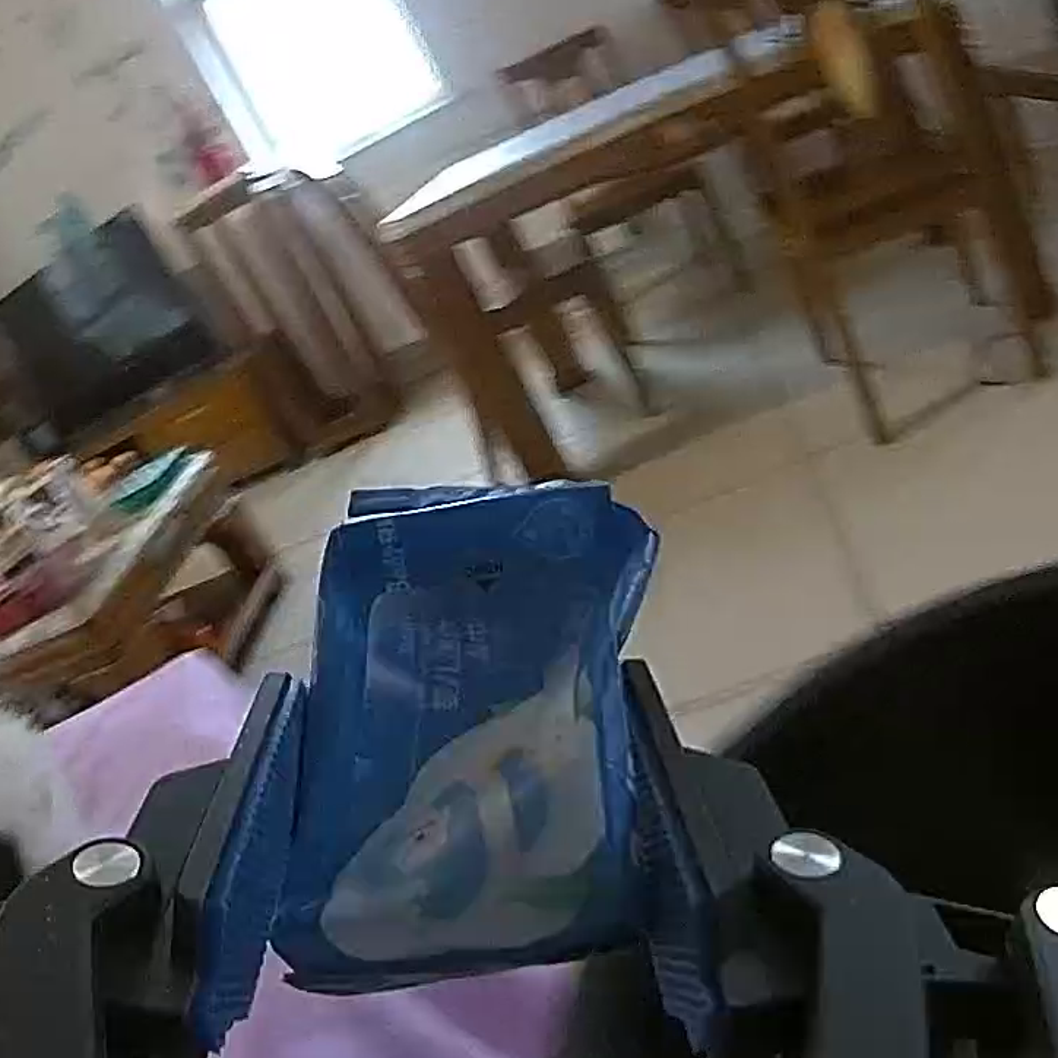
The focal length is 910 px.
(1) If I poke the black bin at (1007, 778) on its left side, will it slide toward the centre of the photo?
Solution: no
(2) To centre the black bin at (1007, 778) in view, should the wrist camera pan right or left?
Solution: right
